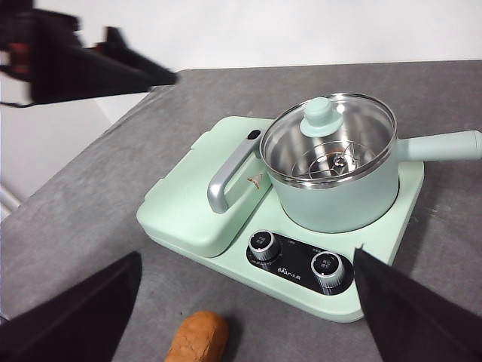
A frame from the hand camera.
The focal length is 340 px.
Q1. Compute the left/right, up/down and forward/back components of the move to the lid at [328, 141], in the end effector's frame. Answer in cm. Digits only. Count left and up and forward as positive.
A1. -9.2, -2.6, 26.8

